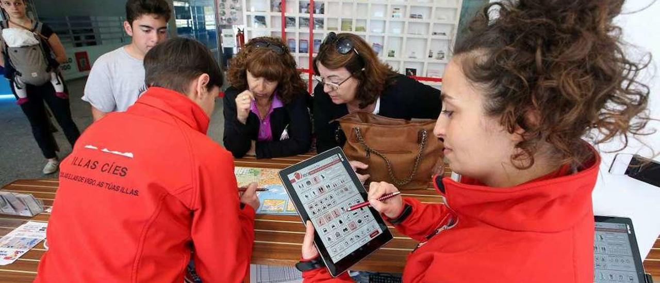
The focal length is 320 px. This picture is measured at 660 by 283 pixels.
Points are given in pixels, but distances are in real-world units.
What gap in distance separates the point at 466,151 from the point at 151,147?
0.78 metres

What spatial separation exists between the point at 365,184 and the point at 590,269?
2.64 feet

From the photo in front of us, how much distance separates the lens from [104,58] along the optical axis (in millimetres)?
1818

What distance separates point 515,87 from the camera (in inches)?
22.9

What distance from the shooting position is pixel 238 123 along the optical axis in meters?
1.78

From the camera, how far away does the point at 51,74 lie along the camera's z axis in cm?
278

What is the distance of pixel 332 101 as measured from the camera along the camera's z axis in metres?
1.79

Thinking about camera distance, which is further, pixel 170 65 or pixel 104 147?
pixel 170 65

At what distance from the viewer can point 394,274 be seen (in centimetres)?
117

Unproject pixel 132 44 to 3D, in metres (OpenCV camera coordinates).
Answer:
(-1.16, -0.57, 1.89)

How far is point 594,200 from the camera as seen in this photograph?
1.20 metres

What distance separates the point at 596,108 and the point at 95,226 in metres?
1.13

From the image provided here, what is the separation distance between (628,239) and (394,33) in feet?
10.2

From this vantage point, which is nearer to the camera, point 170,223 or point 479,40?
point 479,40

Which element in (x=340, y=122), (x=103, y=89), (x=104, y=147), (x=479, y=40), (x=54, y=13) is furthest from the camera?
(x=54, y=13)

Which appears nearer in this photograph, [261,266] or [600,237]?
[600,237]

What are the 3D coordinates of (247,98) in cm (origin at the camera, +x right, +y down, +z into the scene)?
(-44, -23, 172)

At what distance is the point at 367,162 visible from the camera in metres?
1.33

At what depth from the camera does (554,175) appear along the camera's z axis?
692mm

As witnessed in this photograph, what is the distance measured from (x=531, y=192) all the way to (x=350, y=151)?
799 millimetres

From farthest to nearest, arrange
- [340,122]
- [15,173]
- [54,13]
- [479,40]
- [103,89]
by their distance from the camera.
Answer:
[54,13], [15,173], [103,89], [340,122], [479,40]

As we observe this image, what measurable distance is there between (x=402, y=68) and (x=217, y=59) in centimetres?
255

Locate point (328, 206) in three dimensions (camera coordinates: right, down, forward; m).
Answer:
(0.00, 0.20, 0.99)
